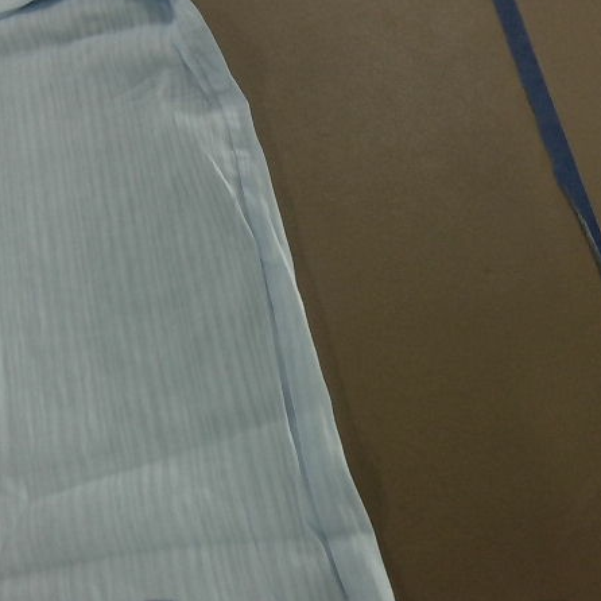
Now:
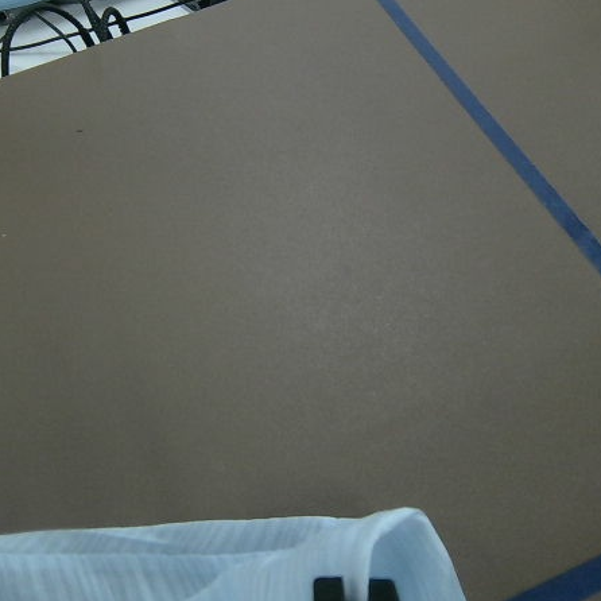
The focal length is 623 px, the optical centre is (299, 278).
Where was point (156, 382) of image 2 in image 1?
out of view
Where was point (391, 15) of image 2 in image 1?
out of view
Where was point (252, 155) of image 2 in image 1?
out of view
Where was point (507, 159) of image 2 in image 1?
out of view
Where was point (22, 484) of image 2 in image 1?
out of view
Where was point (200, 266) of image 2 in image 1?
out of view
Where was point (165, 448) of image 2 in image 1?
out of view
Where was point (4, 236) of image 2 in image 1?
out of view
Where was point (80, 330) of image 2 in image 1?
out of view
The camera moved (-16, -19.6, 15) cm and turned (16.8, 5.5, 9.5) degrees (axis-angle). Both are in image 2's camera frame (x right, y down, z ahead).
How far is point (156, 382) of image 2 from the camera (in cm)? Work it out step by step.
Same point in image 1: out of view, so can't triangulate
Depth ≈ 28.1 cm
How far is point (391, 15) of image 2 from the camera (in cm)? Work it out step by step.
Same point in image 1: out of view, so can't triangulate
Depth ≈ 40.6 cm
